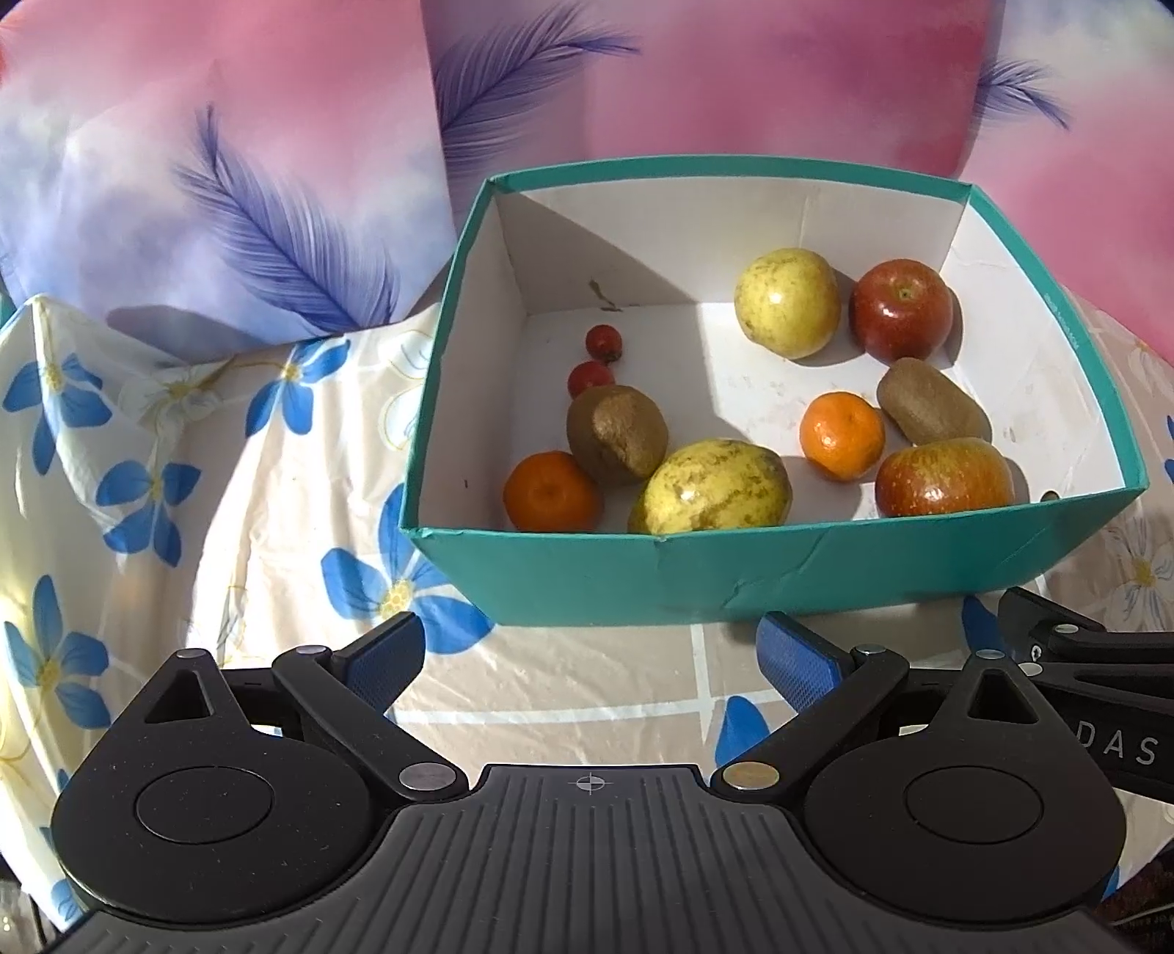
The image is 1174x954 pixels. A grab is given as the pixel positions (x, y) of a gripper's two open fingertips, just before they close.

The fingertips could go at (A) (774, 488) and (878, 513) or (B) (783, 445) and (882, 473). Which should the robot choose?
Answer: B

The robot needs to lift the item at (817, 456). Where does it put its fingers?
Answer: [[780, 423], [887, 481]]

